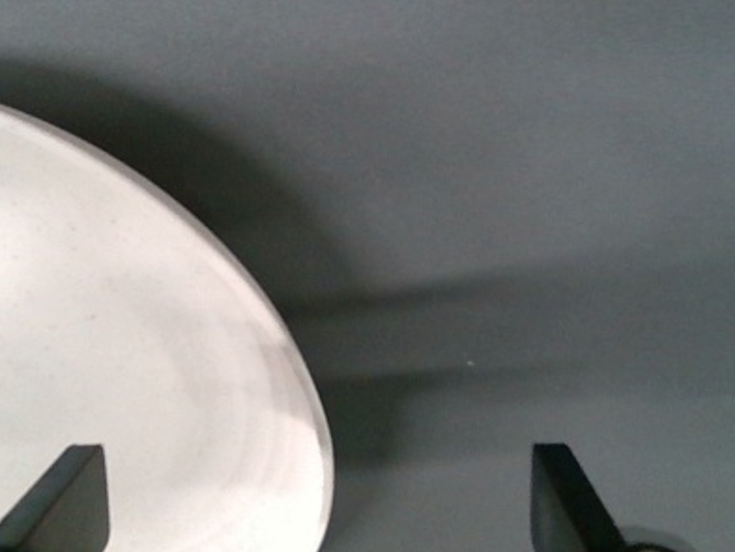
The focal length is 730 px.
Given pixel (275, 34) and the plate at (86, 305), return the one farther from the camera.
Looks like the plate at (86, 305).
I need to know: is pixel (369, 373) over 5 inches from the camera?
yes
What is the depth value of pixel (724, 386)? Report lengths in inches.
Approximately 8 inches.
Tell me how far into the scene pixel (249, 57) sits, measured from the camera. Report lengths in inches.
Estimated at 6 inches.
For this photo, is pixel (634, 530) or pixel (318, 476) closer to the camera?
Pixel (318, 476) is the nearer one.
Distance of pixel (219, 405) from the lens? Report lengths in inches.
Somewhere near 8 inches.
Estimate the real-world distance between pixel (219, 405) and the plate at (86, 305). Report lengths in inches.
I'd say 2 inches.
